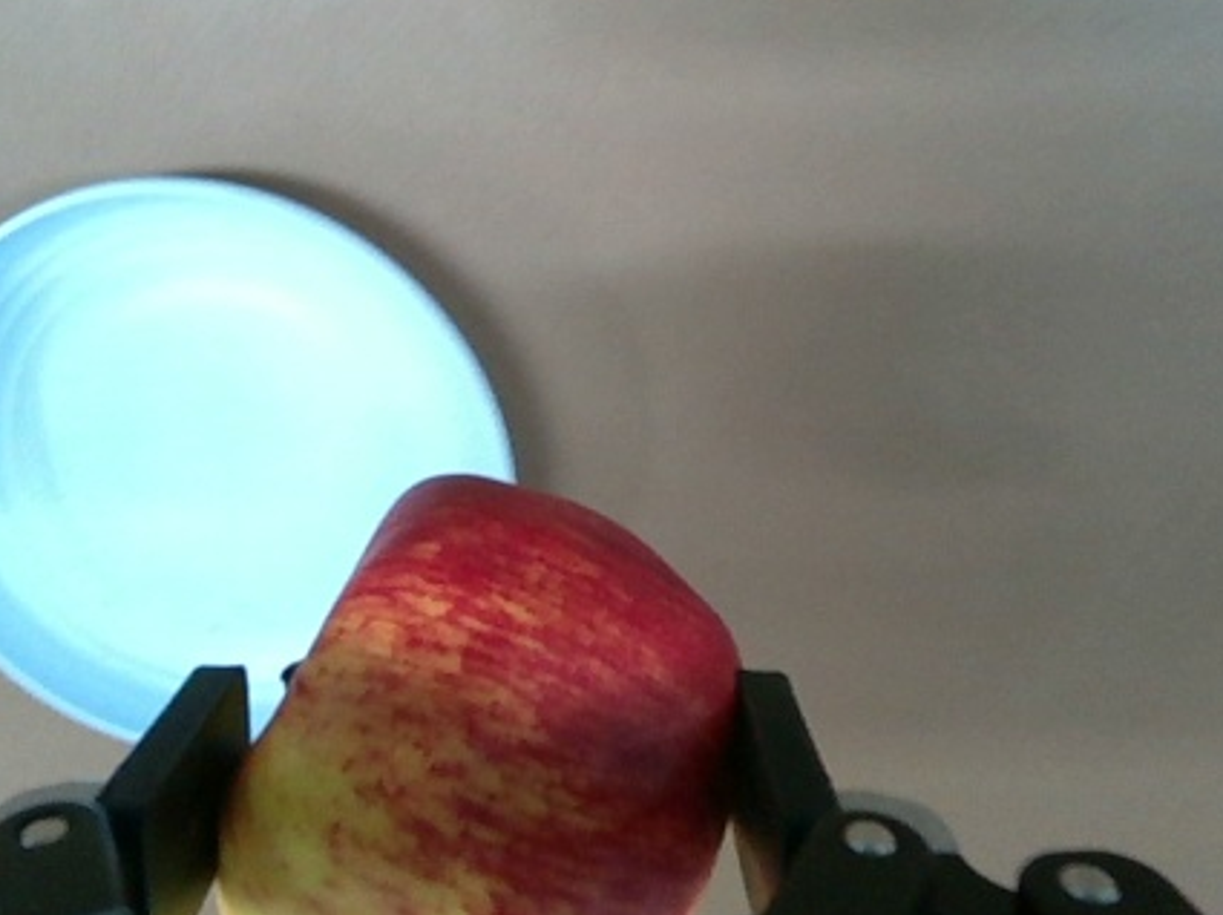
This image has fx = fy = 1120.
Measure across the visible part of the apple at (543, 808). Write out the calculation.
Physical size ≈ 5.4 cm
Edges: (291, 682), (701, 887)
Apparent size = √((701 − 291)² + (887 − 682)²) = 458 px
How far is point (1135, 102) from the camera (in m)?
0.323
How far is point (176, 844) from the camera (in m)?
0.128
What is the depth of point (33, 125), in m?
0.343
